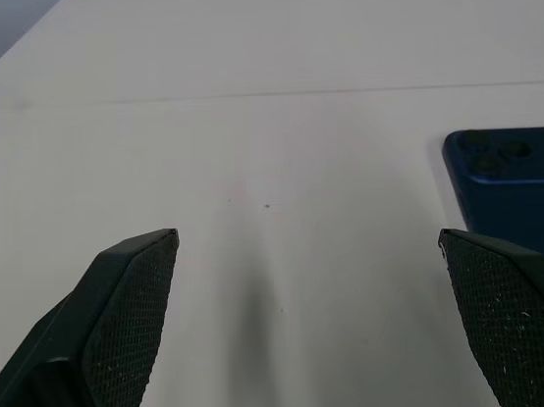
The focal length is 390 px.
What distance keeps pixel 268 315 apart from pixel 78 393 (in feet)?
0.337

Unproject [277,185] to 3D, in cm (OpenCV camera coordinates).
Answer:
(0.3, -0.9, 19.9)

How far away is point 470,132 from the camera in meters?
0.201

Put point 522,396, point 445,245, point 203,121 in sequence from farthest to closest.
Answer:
point 203,121, point 445,245, point 522,396

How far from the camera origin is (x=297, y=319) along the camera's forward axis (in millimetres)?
151

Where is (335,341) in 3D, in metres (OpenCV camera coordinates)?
(0.024, 0.052, 0.143)

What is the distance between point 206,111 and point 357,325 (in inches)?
6.54

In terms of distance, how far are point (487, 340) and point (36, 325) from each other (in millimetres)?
85

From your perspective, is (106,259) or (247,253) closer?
(106,259)

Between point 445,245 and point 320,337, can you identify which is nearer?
point 445,245

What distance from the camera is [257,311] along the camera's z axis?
0.156 metres

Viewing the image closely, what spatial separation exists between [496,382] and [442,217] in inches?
4.42

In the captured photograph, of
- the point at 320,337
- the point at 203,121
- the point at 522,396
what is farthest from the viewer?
the point at 203,121

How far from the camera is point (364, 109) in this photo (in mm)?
234

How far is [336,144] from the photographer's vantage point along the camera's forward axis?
0.216 m

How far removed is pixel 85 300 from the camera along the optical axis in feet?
0.208

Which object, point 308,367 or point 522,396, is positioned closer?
point 522,396

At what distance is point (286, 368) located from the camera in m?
0.140

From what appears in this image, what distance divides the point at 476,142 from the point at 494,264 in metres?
0.139

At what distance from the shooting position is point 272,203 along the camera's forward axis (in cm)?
19.2

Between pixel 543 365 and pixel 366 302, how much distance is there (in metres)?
0.090

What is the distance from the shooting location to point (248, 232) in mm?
182

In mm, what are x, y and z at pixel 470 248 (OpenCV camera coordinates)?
(44, 10, 86)
